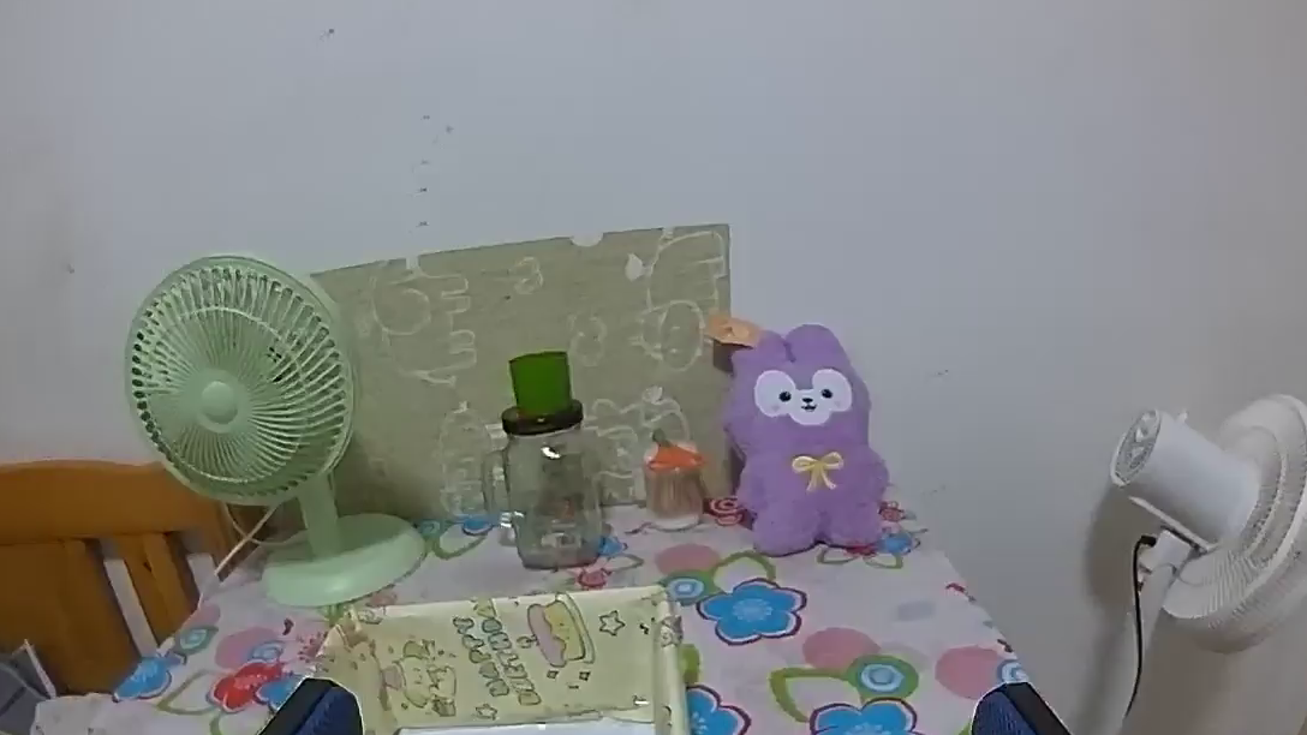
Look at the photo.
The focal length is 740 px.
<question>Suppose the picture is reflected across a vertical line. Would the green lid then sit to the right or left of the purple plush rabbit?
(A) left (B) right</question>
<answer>(B)</answer>
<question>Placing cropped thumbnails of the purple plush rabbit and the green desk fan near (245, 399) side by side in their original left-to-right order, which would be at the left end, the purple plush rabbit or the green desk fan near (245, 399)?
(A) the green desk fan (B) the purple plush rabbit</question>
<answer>(A)</answer>
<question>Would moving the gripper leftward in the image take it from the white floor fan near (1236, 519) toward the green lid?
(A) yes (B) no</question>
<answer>(A)</answer>
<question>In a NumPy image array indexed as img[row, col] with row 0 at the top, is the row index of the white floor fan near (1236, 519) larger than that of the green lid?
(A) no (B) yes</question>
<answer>(B)</answer>
